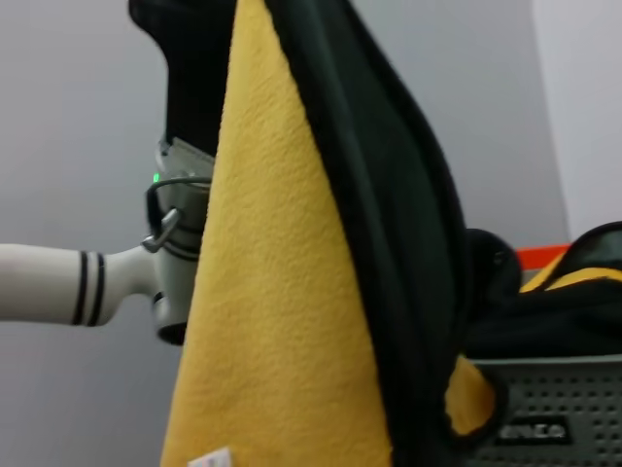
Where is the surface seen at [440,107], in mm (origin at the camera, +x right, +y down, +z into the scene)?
(151, -156, 723)

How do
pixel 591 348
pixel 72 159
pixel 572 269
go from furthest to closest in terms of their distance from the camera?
pixel 72 159 → pixel 572 269 → pixel 591 348

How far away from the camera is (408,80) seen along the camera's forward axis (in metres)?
0.72

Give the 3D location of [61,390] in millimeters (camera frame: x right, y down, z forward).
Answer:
(-298, 181, 693)

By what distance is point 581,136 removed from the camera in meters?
0.70

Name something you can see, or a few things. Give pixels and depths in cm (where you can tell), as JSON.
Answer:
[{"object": "towel", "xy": [282, 322]}, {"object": "storage box", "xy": [554, 410], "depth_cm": 41.3}]

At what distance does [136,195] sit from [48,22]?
213mm

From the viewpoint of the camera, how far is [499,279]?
0.48 m

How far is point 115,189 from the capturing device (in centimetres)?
68.4

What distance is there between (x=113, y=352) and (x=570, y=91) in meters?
0.62

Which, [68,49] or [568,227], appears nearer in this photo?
[68,49]

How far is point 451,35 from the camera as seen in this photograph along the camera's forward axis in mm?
720

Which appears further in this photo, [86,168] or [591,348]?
[86,168]

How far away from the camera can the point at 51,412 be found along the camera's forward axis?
0.69 meters

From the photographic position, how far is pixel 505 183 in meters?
0.74

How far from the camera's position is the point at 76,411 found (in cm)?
69.7

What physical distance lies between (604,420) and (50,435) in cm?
59.7

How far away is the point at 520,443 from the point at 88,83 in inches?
22.58
